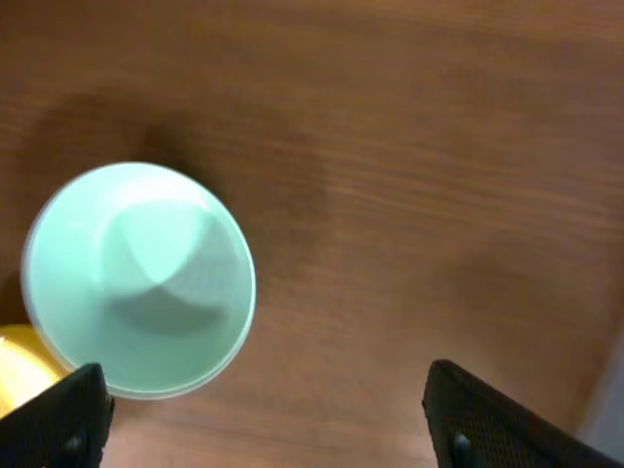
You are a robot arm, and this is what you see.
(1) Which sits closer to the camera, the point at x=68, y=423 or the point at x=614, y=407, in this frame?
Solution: the point at x=68, y=423
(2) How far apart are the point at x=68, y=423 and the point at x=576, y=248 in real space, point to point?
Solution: 0.266 m
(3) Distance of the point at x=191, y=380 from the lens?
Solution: 0.215 m
